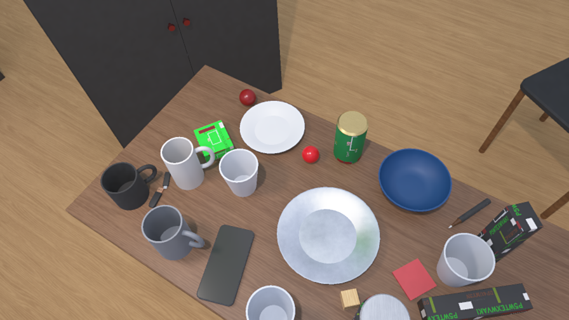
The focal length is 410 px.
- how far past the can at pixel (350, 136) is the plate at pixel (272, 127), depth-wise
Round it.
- The plate at pixel (272, 127) sits 6 inches further back.
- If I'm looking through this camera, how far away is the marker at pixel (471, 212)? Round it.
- Roughly 34 inches from the viewpoint.
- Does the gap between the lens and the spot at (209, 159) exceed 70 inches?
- No.
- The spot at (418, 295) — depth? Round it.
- 31 inches, roughly.
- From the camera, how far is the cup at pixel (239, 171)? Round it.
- It's 36 inches away.
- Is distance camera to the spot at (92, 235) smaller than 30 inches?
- No.
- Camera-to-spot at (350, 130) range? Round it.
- Roughly 33 inches from the viewpoint.
